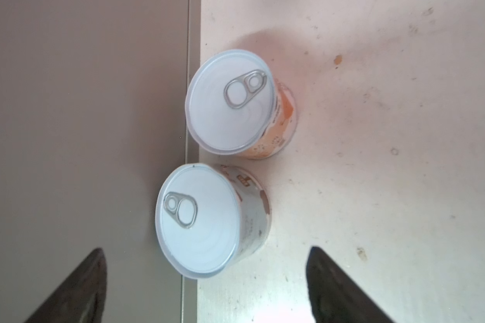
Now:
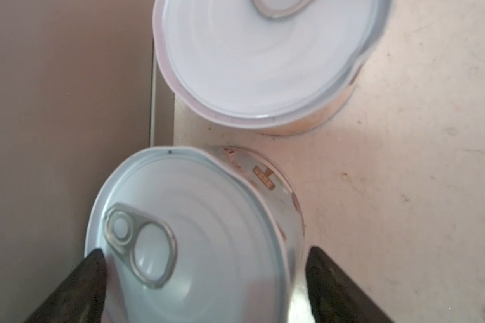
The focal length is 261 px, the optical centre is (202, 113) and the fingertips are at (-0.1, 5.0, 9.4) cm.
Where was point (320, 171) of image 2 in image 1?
[278, 179]
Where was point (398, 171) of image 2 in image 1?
[316, 177]
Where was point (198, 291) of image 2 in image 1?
[206, 227]
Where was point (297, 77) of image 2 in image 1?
[243, 133]
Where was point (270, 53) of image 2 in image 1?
[233, 122]
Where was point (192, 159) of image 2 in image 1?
[204, 169]
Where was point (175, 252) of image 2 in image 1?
[196, 211]
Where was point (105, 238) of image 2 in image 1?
[164, 208]
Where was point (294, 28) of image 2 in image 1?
[242, 112]
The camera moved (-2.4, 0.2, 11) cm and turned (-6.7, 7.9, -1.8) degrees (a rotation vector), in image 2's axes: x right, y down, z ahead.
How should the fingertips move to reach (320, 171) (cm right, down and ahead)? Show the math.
In image 1: (278, 179)
Lens distortion: small
Corrected for the turn = (278, 179) rotated by (6.7, -7.9, 1.8) degrees = (237, 148)
Parallax in x = 237 − 320 = -83 px
Pixels from centre = 237 − 202 = 35 px
Depth = (focal length × move right − pixels from centre × move ahead) ÷ parallax = (261 × (-2.4) − 35 × 11) ÷ (-83) = (-626.4 − 385) ÷ (-83) = -1011.4 ÷ (-83) = 12.2 cm
Right of the camera ≈ 5.5 cm
Down from the camera ≈ 2.5 cm
From the fingertips = (right, down, depth) − fingertips = (5.5, 2.5, 12.2) − (-0.1, 5.0, 9.4) = (5.6, -2.5, 2.8) cm
Between the fingers? no
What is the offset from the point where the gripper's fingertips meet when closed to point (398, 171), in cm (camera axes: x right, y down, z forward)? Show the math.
In image 1: (316, 177)
Lens distortion: small
Corrected for the turn = (316, 177) rotated by (6.7, -7.9, 1.8) degrees = (272, 146)
Parallax in x = 272 − 398 = -126 px
Pixels from centre = 272 − 202 = 70 px
Depth = (focal length × move right − pixels from centre × move ahead) ÷ parallax = (261 × (-2.4) − 70 × 11) ÷ (-126) = (-626.4 − 770) ÷ (-126) = -1396.4 ÷ (-126) = 11.1 cm
Right of the camera ≈ 8.4 cm
Down from the camera ≈ 2.3 cm
From the fingertips = (right, down, depth) − fingertips = (8.4, 2.3, 11.1) − (-0.1, 5.0, 9.4) = (8.5, -2.7, 1.7) cm
Between the fingers? no
